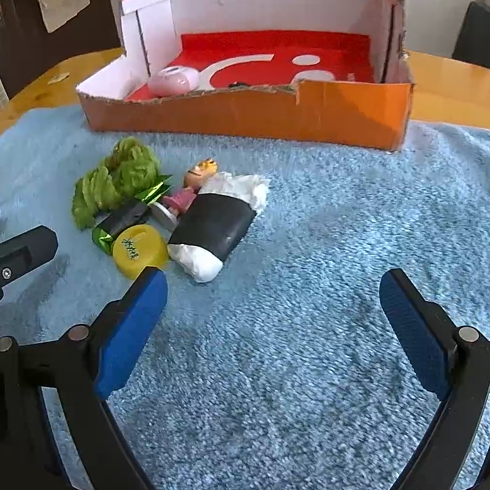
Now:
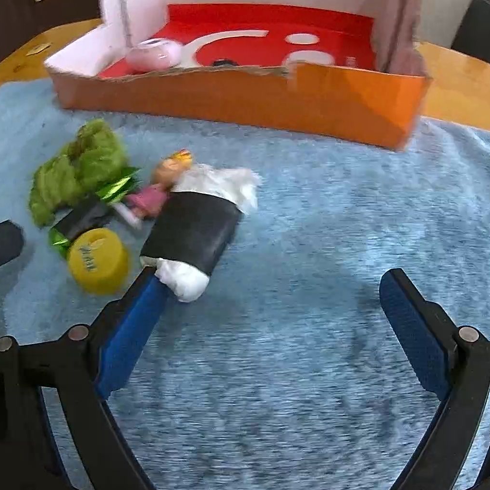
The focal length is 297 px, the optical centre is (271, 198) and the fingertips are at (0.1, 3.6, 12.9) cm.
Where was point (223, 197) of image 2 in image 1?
[238, 198]
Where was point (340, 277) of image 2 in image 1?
[345, 253]
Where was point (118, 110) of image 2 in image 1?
[145, 130]
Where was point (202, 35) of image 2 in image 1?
[215, 62]
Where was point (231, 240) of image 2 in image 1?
[248, 231]
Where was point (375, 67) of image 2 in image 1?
[373, 80]
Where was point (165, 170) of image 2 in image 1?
[194, 175]
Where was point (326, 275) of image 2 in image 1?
[333, 253]
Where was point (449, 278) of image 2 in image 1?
[444, 253]
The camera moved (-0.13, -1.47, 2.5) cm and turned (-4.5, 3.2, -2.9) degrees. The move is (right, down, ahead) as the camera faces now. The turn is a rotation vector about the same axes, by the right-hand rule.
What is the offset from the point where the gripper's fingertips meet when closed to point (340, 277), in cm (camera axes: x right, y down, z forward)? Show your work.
Same point in image 1: (345, 253)
Lens distortion: small
Without the rotation = (345, 253) rotated by (4.5, -3.2, 2.9) degrees = (325, 232)
Disparity in y = 232 - 277 = -45 px
Pixels from centre = 232 - 198 = 34 px
Depth = (focal length * move down - pixels from centre * move ahead) / disparity = (297 * (-1.47) - 34 * 2.5) / (-45) = (-436.59 - 85) / (-45) = -521.59 / (-45) = 11.6 cm
Right of the camera: about 2.8 cm
Down from the camera: about 3.3 cm
From the fingertips = (right, down, depth) - fingertips = (2.8, 3.3, 11.6) - (0.1, 3.6, 12.9) = (2.7, -0.3, -1.3) cm
Between the fingers? maybe
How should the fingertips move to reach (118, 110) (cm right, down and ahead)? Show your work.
Same point in image 1: (145, 130)
Lens distortion: too large to triangulate
Depth by eye: about 17.5 cm
Right of the camera: about -10.3 cm
Down from the camera: about -5.9 cm
From the fingertips = (right, down, depth) - fingertips = (-10.3, -5.9, 17.5) - (0.1, 3.6, 12.9) = (-10.4, -9.5, 4.6) cm
Between the fingers? no
